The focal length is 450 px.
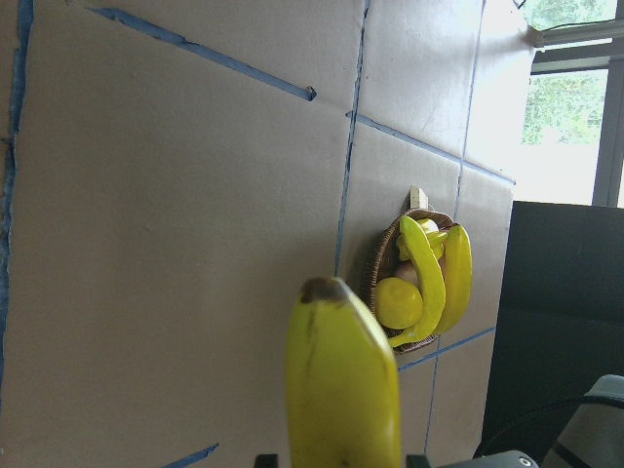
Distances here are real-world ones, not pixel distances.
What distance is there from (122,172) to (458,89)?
70.0 cm

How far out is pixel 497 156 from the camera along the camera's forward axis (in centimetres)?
109.3

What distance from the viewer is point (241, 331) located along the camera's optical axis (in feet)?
1.61

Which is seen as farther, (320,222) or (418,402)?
(418,402)

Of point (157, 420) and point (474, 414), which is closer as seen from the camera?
point (157, 420)

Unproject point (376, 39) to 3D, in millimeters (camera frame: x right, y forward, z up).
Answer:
(89, 629, 273)

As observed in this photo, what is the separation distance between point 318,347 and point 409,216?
57.9 centimetres

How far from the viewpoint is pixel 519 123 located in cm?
119.7

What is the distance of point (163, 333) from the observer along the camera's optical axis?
0.41m

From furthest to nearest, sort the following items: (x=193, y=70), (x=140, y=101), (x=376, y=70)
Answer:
1. (x=376, y=70)
2. (x=193, y=70)
3. (x=140, y=101)

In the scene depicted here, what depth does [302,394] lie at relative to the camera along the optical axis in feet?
0.46

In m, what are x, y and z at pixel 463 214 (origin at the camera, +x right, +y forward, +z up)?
(0.322, 0.966, 0.046)

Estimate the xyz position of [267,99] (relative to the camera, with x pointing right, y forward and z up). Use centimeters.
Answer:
(-4.7, 48.1, 14.5)

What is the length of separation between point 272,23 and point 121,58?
182 millimetres

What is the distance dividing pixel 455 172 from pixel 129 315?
710 millimetres

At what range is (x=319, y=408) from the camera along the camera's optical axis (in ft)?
0.45

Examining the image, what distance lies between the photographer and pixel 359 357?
0.452 feet

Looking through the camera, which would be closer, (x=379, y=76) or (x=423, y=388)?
(x=379, y=76)

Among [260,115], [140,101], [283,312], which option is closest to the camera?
[140,101]

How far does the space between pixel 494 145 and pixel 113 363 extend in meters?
0.97

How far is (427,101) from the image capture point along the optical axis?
77.0 cm

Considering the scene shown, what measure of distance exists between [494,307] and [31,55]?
1.19m

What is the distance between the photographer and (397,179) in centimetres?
72.1
